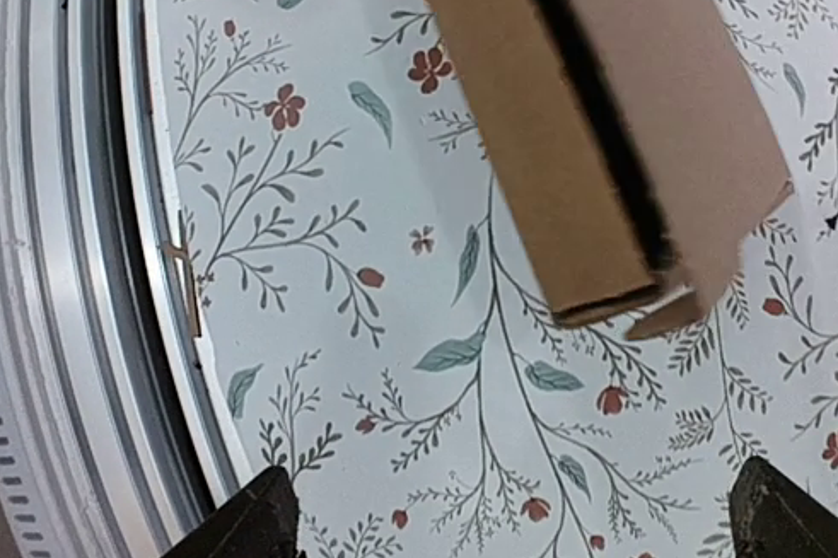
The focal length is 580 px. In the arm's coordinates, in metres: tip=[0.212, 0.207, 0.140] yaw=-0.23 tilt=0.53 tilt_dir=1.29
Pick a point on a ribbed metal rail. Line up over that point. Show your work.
Ribbed metal rail: pixel (64, 220)
Spot straight below the gripper: (502, 366)
Offset right in the picture: about -0.209 m
Offset up in the picture: about 0.060 m
Picture right, in the arm's axes = (cos(yaw), sin(yaw)) = (cos(-0.23), sin(-0.23)) = (0.974, -0.228)
Picture up, in the arm's axes = (-sin(yaw), cos(yaw)) = (0.228, 0.974)
Move = offset right * picture right + offset up * picture up = -0.209 * (0.974, -0.228) + 0.060 * (0.228, 0.974) = (-0.190, 0.106) m
Goal = tip + move = (0.212, 0.207) + (-0.190, 0.106) = (0.022, 0.313) m
Distance to move = sqrt((-0.190)^2 + 0.106^2) = 0.218 m
Lined up already (within 0.02 m)? 0.218 >= 0.02, so no
